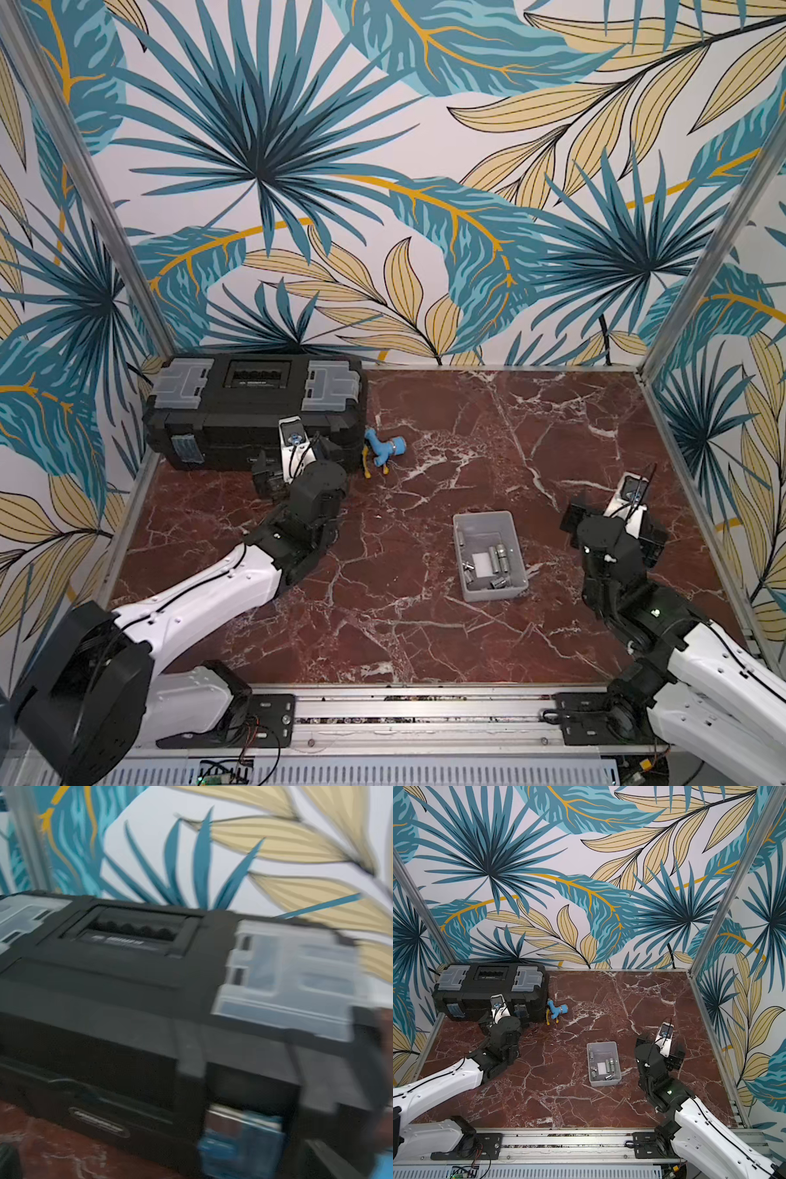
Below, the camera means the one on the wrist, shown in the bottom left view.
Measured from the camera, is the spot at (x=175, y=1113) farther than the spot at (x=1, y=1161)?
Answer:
Yes
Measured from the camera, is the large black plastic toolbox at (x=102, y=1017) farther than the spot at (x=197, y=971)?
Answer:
No
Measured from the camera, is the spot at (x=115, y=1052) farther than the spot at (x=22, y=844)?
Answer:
No
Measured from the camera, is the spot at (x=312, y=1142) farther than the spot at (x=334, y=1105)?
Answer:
No
